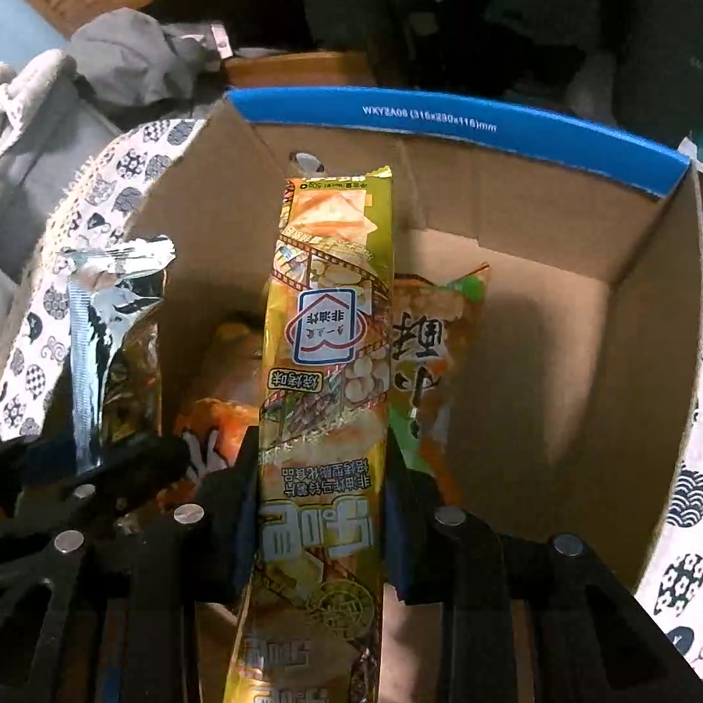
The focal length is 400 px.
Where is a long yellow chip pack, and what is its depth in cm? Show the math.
Pixel: (329, 374)
Edge pixels: (258, 461), (385, 470)
Size in the image = sqrt((385 - 258)**2 + (470 - 461)**2) = 127 px
True size ~ 3.3 cm
Depth = focal length * true size / size in the image = 400 * 3.3 / 127 = 10.4 cm
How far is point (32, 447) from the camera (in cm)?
12.0
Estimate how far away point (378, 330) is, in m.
0.112
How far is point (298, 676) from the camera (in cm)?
7.6
